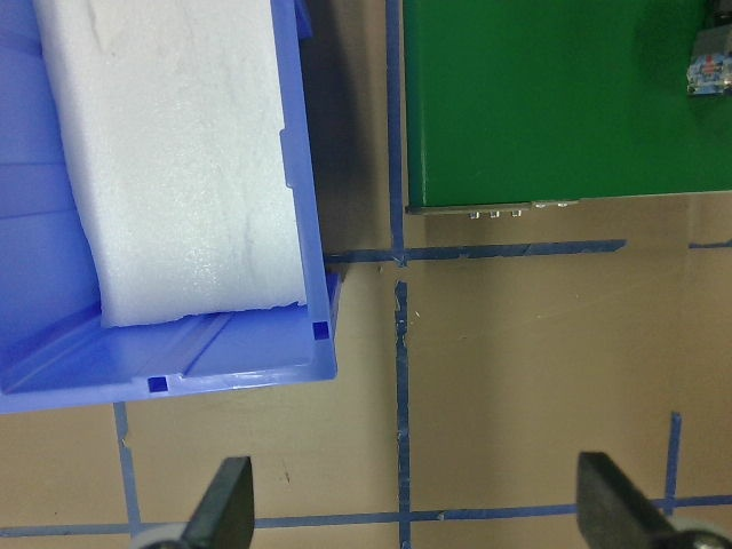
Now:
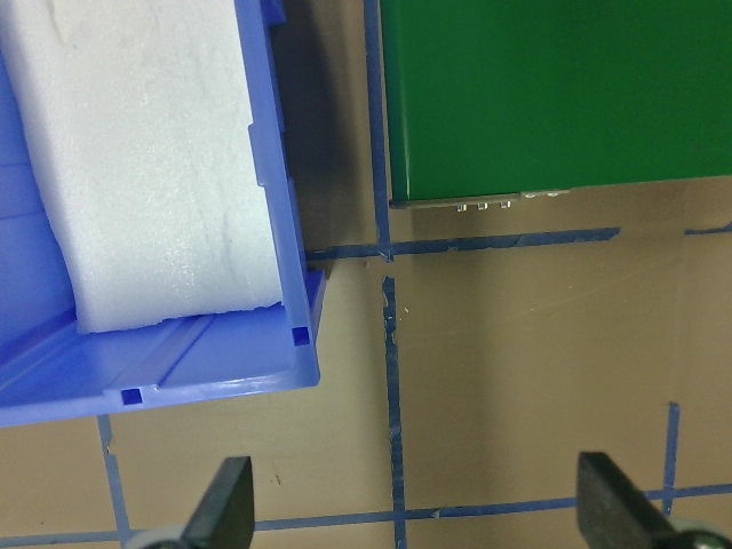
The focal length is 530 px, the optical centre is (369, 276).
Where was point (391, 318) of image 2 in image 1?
[403, 322]
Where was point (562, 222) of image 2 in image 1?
[569, 233]
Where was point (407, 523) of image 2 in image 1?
[412, 524]
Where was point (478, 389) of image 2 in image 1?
[485, 394]
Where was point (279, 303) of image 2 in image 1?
[296, 303]
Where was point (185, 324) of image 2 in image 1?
[205, 320]
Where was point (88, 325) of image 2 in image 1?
[112, 319]
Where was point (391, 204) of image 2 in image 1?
[407, 210]
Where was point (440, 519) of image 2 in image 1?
[445, 522]
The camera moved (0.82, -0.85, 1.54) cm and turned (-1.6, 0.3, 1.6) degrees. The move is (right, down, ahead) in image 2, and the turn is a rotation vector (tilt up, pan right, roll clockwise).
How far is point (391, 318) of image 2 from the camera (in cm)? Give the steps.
Match in image 1: (403, 322)
Lens distortion: small
Without the rotation = (403, 322) rotated by (1.6, -0.3, -1.6) degrees = (401, 306)
Shift in y = 306 - 318 = -12 px
Pixels from centre = 306 - 276 = 30 px
Depth = (focal length * move down - pixels from centre * move ahead) / shift = (530 * (-0.85) - 30 * 1.54) / (-12) = (-450.5 - 46.2) / (-12) = -496.7 / (-12) = 41.4 cm
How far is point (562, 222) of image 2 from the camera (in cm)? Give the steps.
Match in image 1: (569, 233)
Lens distortion: small
Without the rotation = (569, 233) rotated by (1.6, -0.3, -1.6) degrees = (565, 213)
Shift in y = 213 - 222 = -9 px, too small to triangulate
Depth by eye ~ 41.0 cm
